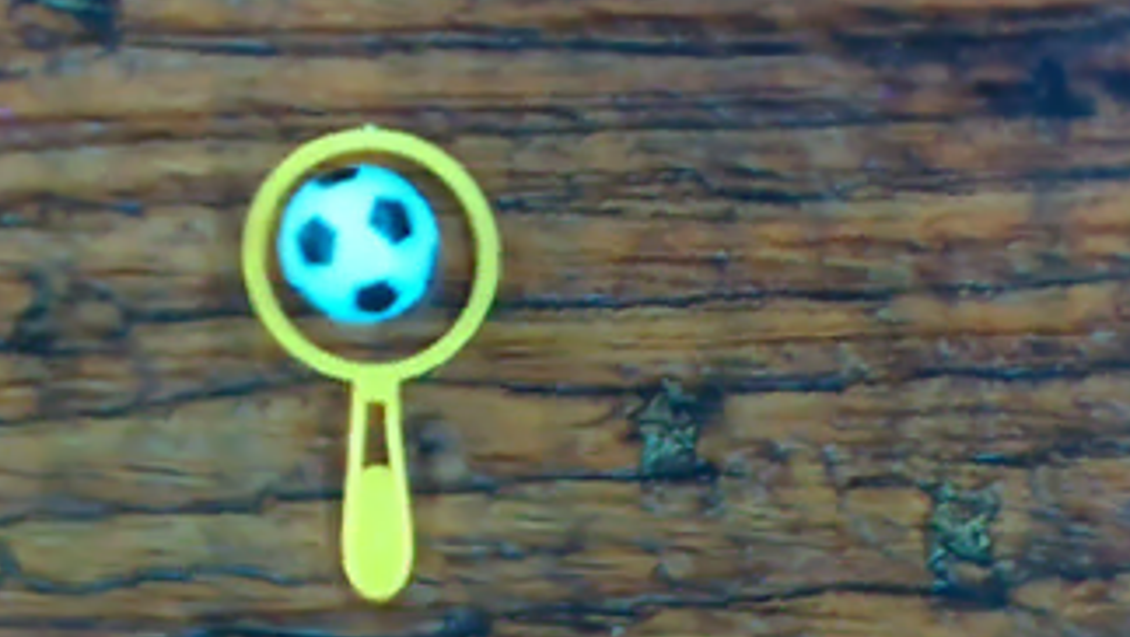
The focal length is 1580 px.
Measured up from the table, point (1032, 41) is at 0.0 centimetres.
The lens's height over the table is 38.6 centimetres.
